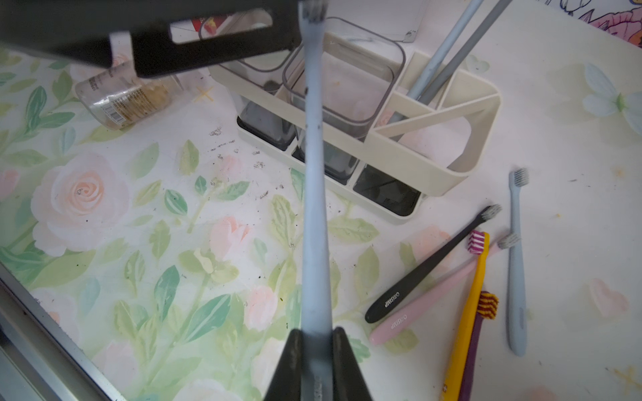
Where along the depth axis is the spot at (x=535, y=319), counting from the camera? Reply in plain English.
It's about 8.9 inches away.

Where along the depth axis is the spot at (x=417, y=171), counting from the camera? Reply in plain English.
It's about 6.1 inches away.

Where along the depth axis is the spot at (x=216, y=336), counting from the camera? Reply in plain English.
It's about 8.5 inches away.

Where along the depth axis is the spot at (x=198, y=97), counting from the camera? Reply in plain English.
It's about 11.6 inches away.

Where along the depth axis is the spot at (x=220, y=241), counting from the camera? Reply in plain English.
It's about 9.5 inches away.

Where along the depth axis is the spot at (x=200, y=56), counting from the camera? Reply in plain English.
It's about 4.1 inches away.

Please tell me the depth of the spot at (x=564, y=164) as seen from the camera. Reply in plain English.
Somewhere near 10.8 inches.

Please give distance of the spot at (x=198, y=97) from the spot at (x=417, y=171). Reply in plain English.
About 11.3 inches.

